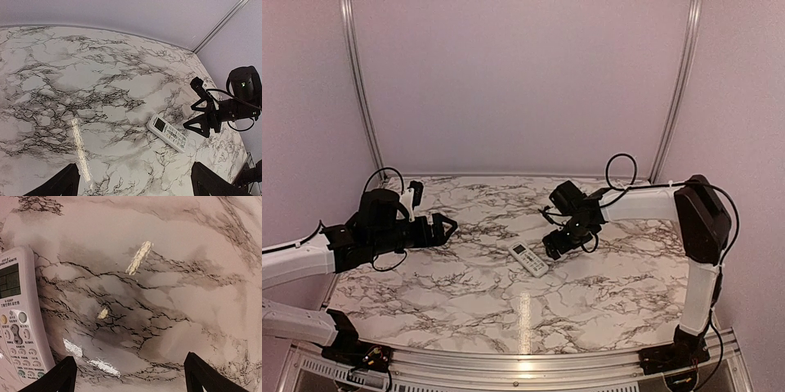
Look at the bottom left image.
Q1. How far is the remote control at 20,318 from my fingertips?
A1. About 94 mm straight-line.

